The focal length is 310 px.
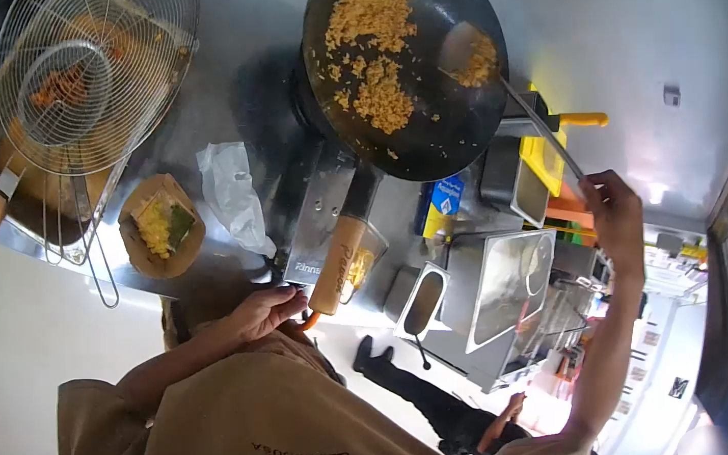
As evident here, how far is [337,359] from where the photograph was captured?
1883mm

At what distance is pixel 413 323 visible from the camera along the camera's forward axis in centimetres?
70.3

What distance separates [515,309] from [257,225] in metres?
0.976

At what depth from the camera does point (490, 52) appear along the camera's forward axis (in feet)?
1.250

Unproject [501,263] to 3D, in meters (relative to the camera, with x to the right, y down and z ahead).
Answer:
(0.478, 0.124, 1.005)

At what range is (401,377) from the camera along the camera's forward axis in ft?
5.471

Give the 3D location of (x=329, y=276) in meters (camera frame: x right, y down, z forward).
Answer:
(-0.042, 0.060, 0.378)

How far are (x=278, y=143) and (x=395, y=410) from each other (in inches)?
50.51

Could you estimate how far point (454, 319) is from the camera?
0.890 m

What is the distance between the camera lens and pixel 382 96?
48.1 cm

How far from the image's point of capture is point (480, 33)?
0.371 m

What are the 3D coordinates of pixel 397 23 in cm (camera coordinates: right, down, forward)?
(6.1, -35.4, 45.7)

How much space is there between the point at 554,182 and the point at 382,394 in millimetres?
1300

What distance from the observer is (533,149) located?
78.1cm

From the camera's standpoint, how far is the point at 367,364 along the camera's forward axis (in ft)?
5.810

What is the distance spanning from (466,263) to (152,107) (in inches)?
32.50

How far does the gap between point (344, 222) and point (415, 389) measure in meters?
1.510
